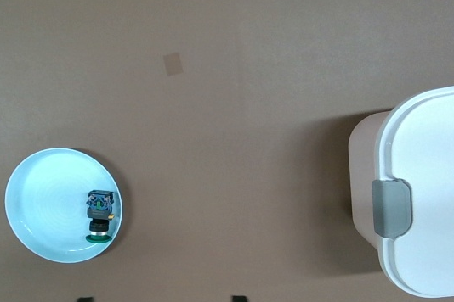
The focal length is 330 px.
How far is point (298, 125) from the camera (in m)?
0.494
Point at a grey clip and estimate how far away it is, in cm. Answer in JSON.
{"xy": [390, 208], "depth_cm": 35.8}
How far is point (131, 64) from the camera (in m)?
0.487
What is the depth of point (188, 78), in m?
0.487
